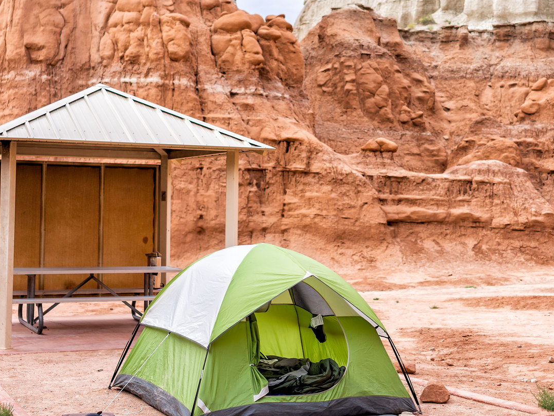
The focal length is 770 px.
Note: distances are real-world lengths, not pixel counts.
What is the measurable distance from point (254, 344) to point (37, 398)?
2.83m

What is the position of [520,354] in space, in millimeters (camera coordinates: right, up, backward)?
(4341, -2602, -13637)

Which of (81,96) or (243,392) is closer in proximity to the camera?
(243,392)

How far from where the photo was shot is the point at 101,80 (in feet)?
101

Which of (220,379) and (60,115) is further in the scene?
(60,115)

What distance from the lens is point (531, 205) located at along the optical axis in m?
33.5

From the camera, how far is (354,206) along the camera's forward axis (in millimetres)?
30919

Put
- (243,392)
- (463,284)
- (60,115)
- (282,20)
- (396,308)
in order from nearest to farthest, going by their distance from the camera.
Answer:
1. (243,392)
2. (60,115)
3. (396,308)
4. (463,284)
5. (282,20)

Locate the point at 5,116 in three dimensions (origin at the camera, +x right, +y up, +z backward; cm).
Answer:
(-1054, 357, -3071)

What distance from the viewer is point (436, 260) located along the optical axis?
102 ft

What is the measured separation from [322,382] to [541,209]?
2743cm

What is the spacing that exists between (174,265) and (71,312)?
9.75 metres

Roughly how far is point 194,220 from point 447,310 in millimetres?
11942

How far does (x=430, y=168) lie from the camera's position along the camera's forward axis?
46.7 m

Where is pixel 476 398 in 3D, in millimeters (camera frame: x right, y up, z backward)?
(2504, -2378, -9659)

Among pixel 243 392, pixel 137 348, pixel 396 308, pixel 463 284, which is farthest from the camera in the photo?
pixel 463 284

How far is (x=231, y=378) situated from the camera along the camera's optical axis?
8.64 m

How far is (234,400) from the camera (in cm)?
853

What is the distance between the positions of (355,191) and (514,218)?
7561mm

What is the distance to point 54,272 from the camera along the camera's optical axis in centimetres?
1467

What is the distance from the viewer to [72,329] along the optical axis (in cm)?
1600

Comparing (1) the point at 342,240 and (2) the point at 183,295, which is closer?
(2) the point at 183,295

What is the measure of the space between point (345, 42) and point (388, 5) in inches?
1239
